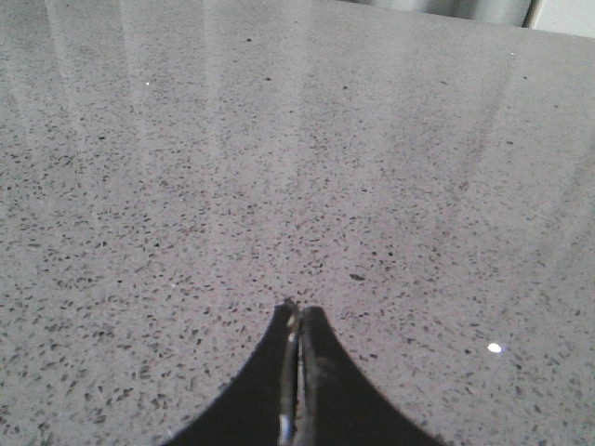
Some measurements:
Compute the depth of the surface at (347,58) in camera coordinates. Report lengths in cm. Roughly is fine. 41 cm
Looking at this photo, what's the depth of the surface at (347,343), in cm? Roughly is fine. 16 cm
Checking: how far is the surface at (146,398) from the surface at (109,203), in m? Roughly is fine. 0.10 m
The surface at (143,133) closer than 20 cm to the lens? no
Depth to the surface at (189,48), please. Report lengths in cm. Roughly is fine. 39 cm
